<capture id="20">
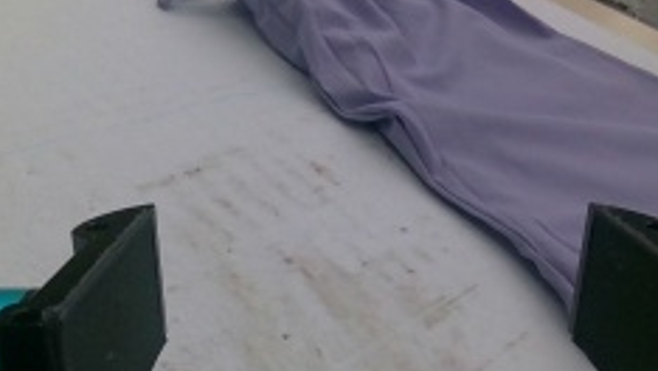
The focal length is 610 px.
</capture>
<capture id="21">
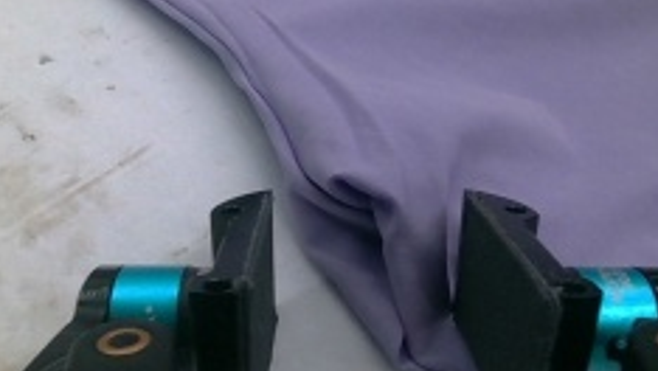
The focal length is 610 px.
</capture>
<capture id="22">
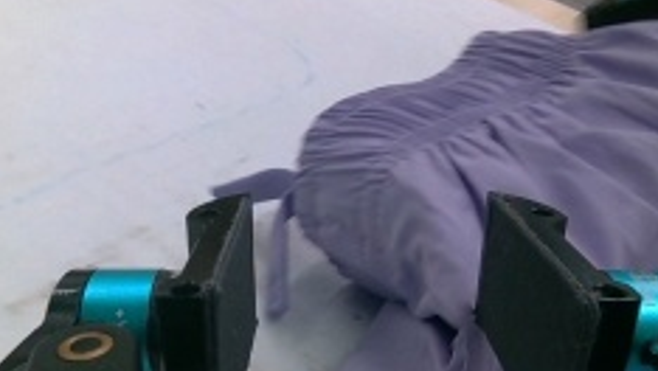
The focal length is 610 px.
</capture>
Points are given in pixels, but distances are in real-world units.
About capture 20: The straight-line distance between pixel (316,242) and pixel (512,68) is 17.5 centimetres.
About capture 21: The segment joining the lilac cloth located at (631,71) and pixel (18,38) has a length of 14.2 centimetres.
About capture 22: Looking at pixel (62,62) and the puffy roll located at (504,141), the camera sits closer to the puffy roll located at (504,141).
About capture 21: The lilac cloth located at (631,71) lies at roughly 15.0 centimetres from the camera.
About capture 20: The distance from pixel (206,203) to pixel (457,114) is 11.5 centimetres.
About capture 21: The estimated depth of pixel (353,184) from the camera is 9.9 centimetres.
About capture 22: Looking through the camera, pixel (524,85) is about 19.8 centimetres away.
